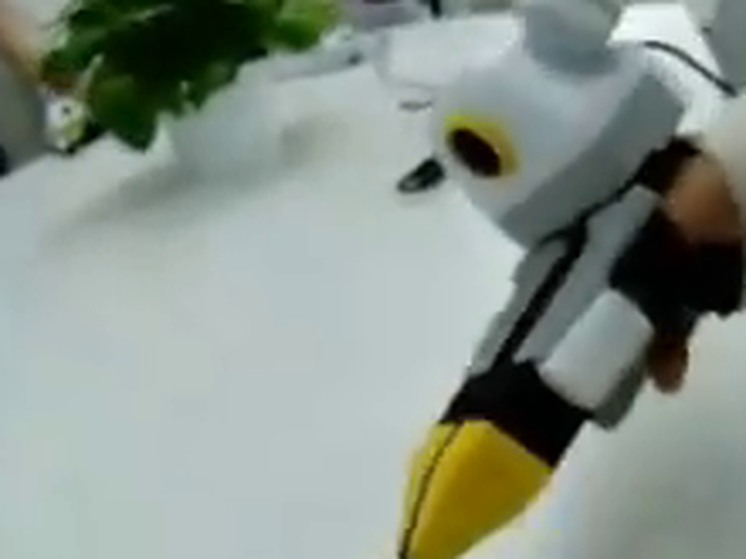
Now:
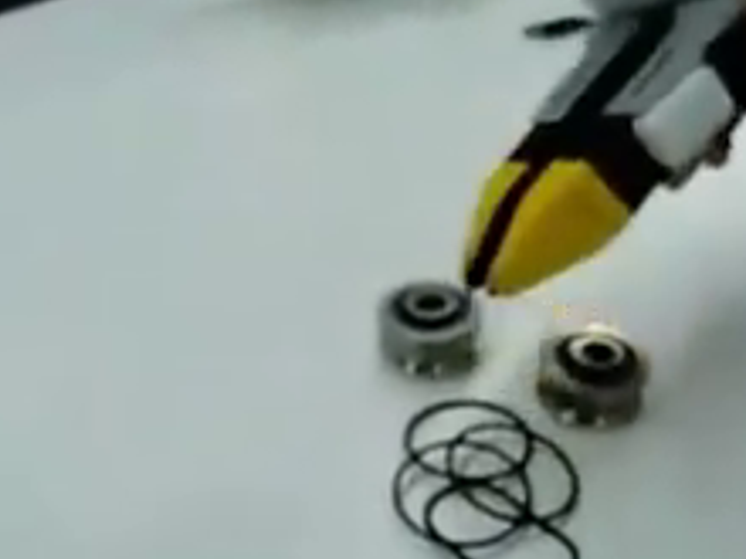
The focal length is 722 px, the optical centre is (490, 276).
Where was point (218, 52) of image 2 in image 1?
[79, 302]
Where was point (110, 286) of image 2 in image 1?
out of view
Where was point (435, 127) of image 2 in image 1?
[350, 366]
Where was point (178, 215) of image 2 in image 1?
out of view
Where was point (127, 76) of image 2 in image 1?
out of view
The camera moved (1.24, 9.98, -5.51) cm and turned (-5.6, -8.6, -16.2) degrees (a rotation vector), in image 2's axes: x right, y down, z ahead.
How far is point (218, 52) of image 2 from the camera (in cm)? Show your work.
In image 1: (79, 302)
Lens distortion: too large to triangulate
Estimated depth ≈ 65.0 cm
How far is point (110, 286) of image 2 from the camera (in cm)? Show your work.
In image 1: out of view, so can't triangulate
Estimated depth ≈ 30.8 cm
